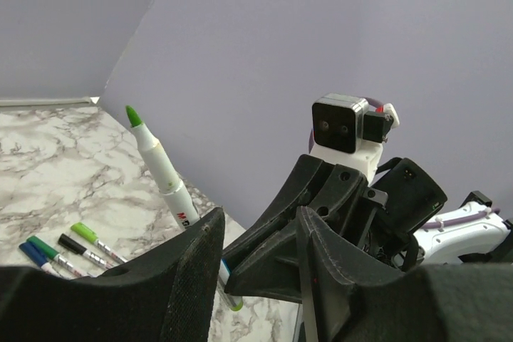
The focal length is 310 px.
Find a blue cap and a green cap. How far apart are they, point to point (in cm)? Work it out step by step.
Blue cap: pixel (27, 247), depth ≈ 40.3 cm
Green cap: pixel (80, 228), depth ≈ 47.5 cm
Offset across the image ≈ 2.8 cm
Depth offset = 47.5 - 40.3 = 7.2 cm
Straight-line distance = sqrt(offset across the image^2 + depth offset^2) = sqrt(2.8^2 + 7.2^2) = 7.7 cm
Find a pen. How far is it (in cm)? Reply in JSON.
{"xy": [67, 242], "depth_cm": 44.4}
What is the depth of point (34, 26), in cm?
55.8
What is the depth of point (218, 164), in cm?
83.7
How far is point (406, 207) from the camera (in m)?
0.288
